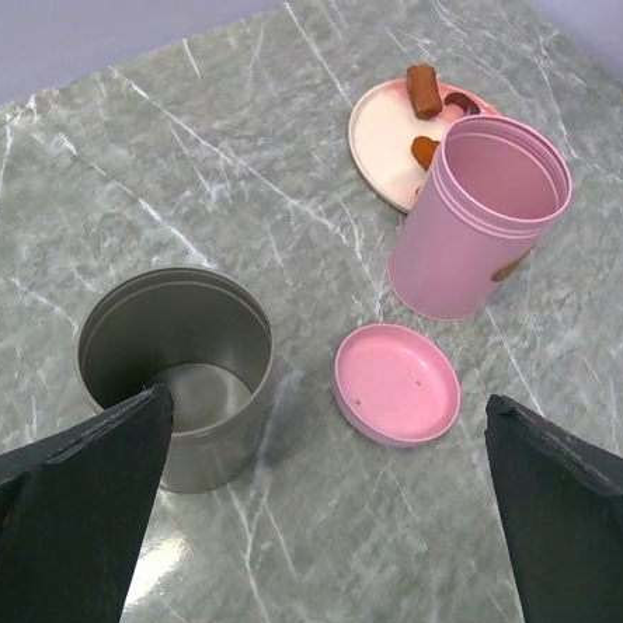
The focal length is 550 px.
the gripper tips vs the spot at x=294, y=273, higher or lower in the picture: lower
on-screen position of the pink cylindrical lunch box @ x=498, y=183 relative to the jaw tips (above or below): above
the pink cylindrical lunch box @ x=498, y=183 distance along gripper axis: 0.31 m
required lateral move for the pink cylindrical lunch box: right
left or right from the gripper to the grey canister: left
